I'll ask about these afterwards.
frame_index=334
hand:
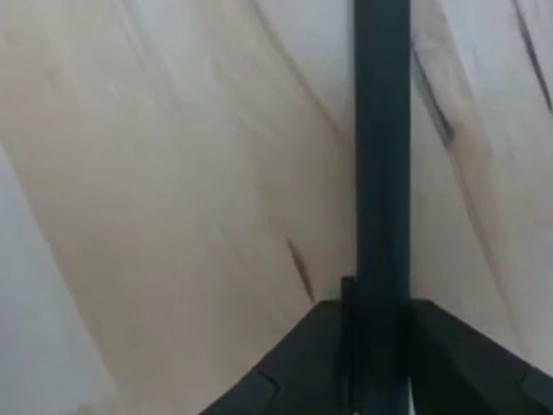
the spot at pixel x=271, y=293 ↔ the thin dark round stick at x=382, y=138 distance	3.3 cm
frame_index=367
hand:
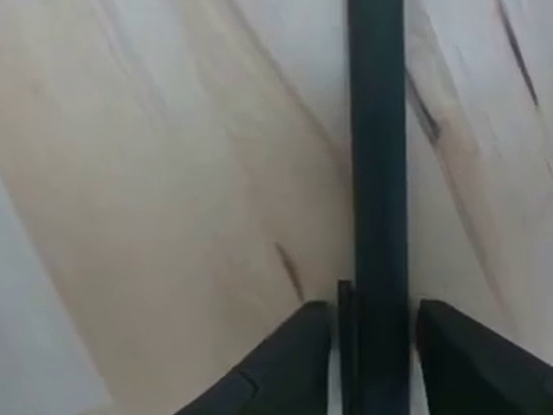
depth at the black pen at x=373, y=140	8.6 cm
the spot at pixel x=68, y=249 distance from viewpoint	9.8 cm
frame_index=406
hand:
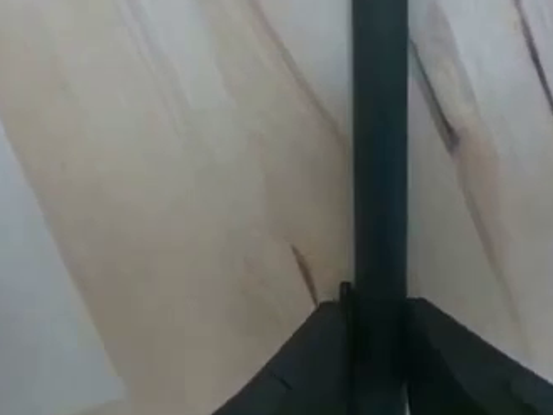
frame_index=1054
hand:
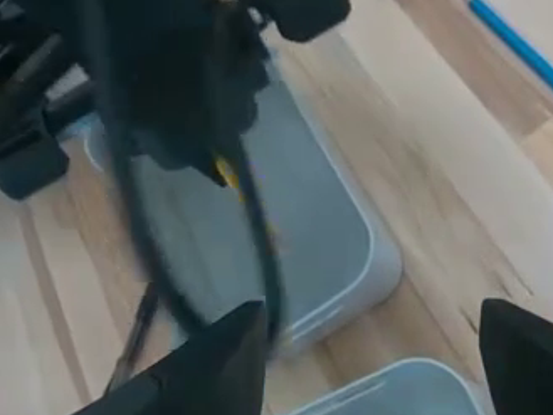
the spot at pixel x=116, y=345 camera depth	41.9 cm
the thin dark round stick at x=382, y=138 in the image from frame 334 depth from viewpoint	8.6 cm
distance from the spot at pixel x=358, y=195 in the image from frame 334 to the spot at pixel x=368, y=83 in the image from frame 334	1.8 cm
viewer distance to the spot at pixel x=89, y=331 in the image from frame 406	10.2 cm
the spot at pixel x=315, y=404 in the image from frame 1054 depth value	30.6 cm
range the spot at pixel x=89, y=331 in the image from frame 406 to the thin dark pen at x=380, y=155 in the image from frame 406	6.2 cm
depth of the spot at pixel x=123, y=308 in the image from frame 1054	42.4 cm
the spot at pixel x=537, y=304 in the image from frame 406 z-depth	9.3 cm
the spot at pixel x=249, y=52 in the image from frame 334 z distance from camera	9.0 cm
